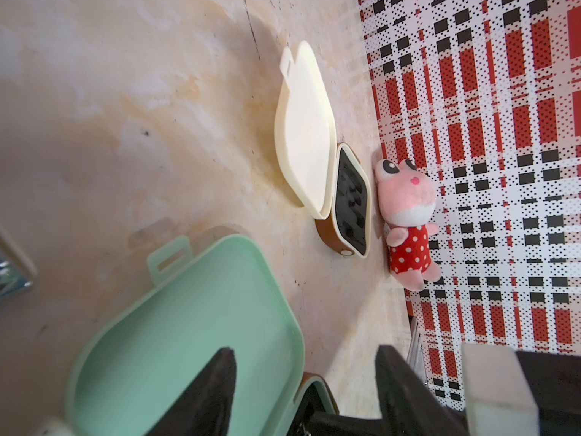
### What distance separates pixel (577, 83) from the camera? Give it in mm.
377 mm.

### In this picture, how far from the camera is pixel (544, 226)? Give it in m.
0.439 m.

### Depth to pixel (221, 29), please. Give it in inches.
6.6 in.

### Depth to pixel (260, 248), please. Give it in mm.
174 mm.

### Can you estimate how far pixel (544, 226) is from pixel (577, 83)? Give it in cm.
22.2 cm.

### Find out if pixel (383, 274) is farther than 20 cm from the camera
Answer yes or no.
Yes.

